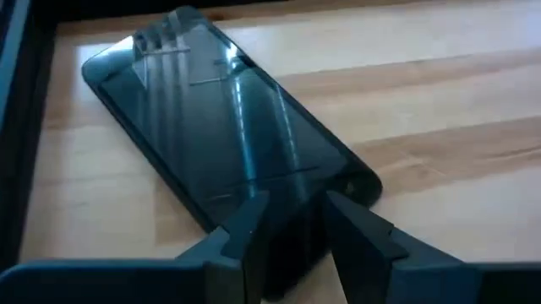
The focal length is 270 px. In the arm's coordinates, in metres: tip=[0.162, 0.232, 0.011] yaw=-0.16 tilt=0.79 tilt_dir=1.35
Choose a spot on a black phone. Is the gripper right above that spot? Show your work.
Black phone: pixel (219, 127)
Going straight down, the gripper lands at: (295, 208)
Offset right in the picture ≈ -0.036 m
Offset up in the picture ≈ 0.040 m
Picture right, in the arm's axes = (cos(yaw), sin(yaw)) = (cos(-0.16), sin(-0.16)) = (0.987, -0.159)
Picture up, in the arm's axes = (-sin(yaw), cos(yaw)) = (0.159, 0.987)
Move = offset right × picture right + offset up × picture up = -0.036 × (0.987, -0.159) + 0.040 × (0.159, 0.987) = (-0.029, 0.045) m
Goal = tip + move = (0.162, 0.232) + (-0.029, 0.045) = (0.133, 0.277) m
Distance to move = √((-0.029)² + 0.045²) = 0.054 m
Lined up (within 0.02 m)? 0.054 ≥ 0.02, so no
